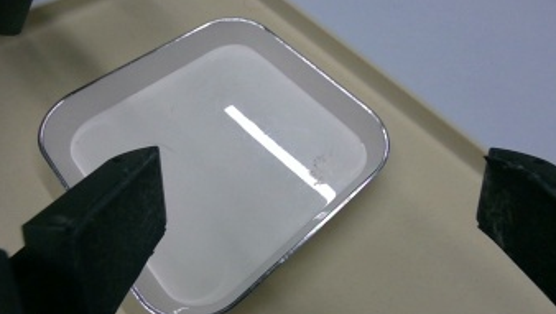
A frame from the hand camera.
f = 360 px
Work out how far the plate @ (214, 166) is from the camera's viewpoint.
Approx. 8 inches
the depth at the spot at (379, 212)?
Approx. 8 inches
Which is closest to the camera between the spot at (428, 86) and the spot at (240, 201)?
The spot at (240, 201)
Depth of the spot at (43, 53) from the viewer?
Approx. 10 inches
